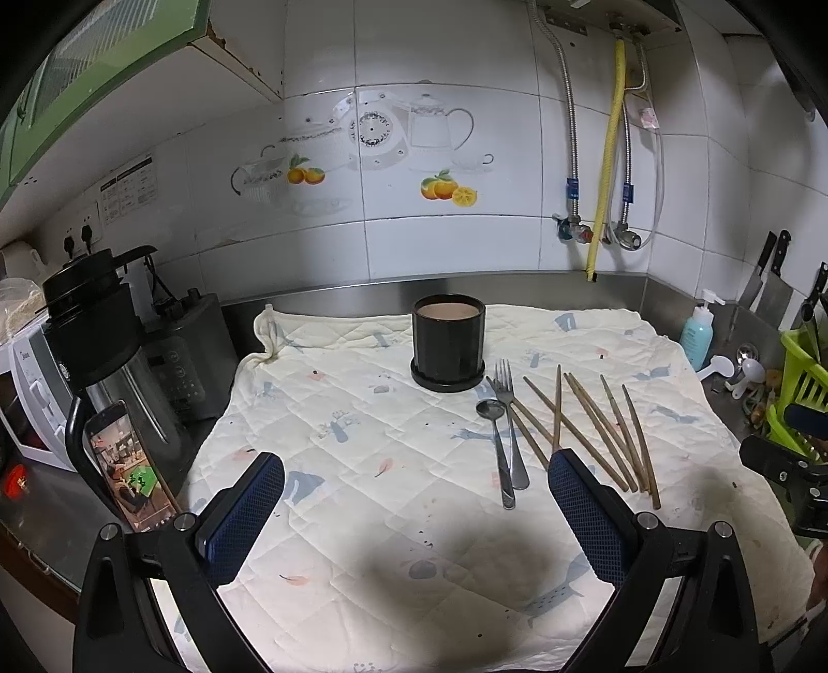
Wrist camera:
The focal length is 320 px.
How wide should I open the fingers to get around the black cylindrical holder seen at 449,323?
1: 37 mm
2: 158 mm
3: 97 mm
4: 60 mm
3
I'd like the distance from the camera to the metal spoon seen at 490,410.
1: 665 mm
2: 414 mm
2
